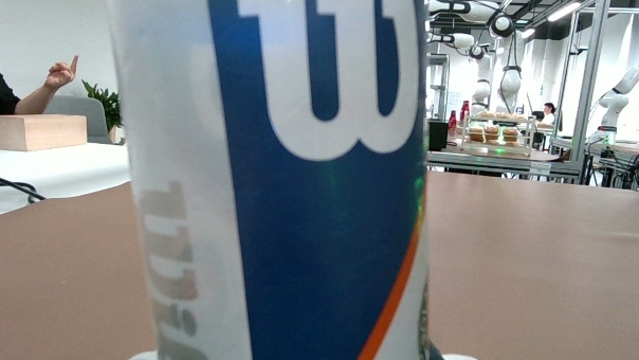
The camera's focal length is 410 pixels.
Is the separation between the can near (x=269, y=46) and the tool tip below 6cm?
No.
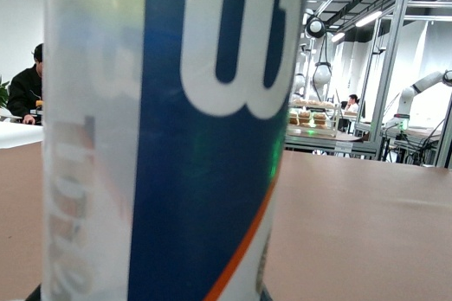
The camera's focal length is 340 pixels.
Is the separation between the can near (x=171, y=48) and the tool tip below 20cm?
Yes.
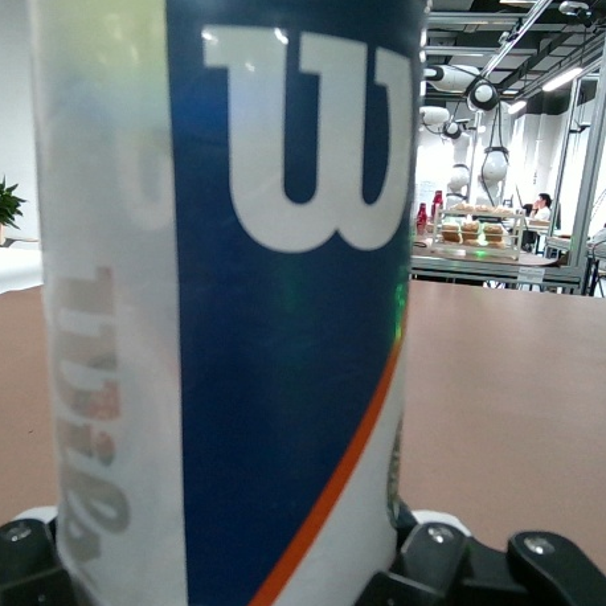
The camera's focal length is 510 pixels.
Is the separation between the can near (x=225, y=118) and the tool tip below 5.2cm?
No.
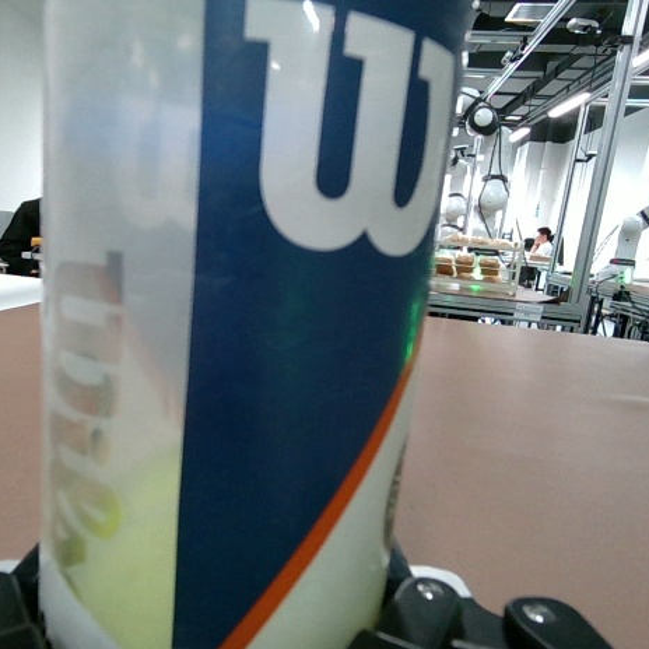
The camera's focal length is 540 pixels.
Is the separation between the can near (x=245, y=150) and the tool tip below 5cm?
No.
